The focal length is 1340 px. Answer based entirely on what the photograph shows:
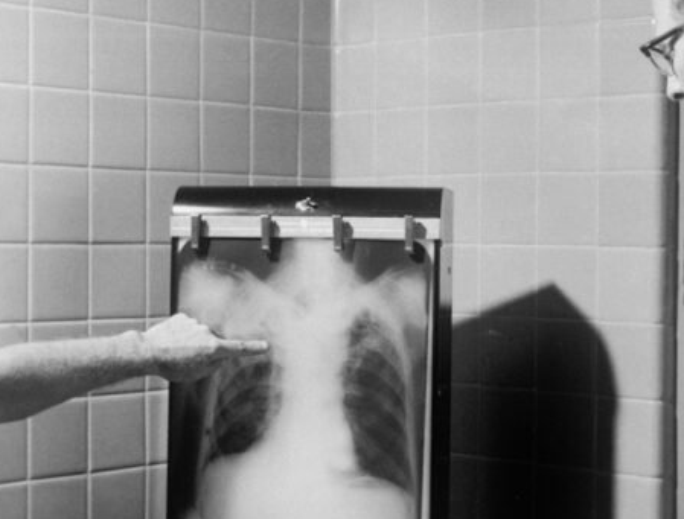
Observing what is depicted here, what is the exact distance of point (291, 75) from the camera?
2.61 metres

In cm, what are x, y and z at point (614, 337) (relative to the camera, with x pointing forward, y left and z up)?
(228, -46, -13)

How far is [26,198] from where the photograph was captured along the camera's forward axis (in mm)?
2239

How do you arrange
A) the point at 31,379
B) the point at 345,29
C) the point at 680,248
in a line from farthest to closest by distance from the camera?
the point at 345,29 > the point at 680,248 > the point at 31,379

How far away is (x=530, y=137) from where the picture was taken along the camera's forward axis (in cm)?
239

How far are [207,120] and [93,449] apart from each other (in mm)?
636

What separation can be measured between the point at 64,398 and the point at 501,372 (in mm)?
884

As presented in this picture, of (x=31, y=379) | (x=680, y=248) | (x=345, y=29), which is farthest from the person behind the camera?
(x=345, y=29)

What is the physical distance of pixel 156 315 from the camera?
7.90 feet

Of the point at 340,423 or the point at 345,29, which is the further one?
the point at 345,29

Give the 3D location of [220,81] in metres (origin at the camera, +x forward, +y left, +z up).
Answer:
(2.50, 0.23, 0.33)

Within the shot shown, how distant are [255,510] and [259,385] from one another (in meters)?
0.19

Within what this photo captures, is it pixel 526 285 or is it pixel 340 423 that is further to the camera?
pixel 526 285

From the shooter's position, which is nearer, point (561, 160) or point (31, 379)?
point (31, 379)

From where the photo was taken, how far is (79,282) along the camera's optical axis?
2.30m

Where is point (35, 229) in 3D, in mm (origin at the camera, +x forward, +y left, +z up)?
(2249, 514, 51)

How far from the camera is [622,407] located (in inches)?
89.4

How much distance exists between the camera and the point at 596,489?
230 cm

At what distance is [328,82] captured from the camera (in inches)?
105

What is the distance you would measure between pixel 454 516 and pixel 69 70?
1.06 m

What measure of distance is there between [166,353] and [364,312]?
0.30 m

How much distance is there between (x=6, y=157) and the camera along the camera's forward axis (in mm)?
2214

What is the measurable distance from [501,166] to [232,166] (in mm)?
501
